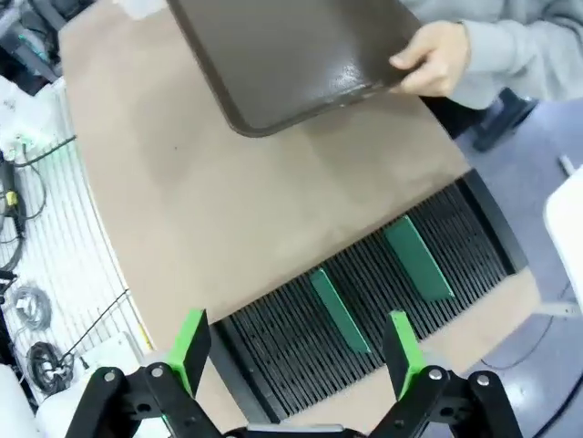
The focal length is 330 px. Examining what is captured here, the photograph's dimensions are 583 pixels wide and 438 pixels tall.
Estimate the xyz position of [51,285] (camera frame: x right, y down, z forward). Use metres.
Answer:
(-0.604, 0.146, 0.655)

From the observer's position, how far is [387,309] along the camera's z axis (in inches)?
17.60

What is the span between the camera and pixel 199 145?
1.740 ft

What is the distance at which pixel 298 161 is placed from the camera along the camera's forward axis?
1.682ft

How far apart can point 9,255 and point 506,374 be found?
1.95 metres

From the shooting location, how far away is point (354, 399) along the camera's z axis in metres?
0.44

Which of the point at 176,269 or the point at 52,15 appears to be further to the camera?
the point at 52,15

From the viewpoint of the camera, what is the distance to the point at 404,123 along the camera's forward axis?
0.51 m

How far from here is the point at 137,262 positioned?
1.651 feet

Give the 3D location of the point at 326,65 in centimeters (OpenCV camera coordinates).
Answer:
(4.1, -19.0, 35.0)

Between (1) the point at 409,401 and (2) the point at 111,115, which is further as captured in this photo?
(2) the point at 111,115

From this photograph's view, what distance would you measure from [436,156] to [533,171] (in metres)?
1.29

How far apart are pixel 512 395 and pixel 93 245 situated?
1.74 m

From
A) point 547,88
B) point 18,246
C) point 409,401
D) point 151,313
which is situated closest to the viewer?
point 409,401

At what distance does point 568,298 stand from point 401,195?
148.1 centimetres

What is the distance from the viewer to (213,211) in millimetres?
508

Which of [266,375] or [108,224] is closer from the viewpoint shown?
[266,375]

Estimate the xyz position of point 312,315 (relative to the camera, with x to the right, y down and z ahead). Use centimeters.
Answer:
(3.0, 12.5, 45.2)

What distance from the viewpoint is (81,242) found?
0.66m

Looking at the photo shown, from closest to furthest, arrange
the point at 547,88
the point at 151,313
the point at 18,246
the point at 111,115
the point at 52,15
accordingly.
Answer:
the point at 547,88, the point at 151,313, the point at 111,115, the point at 18,246, the point at 52,15

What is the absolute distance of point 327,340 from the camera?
1.457 feet

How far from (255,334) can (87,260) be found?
474 mm

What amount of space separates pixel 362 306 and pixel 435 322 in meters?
0.12
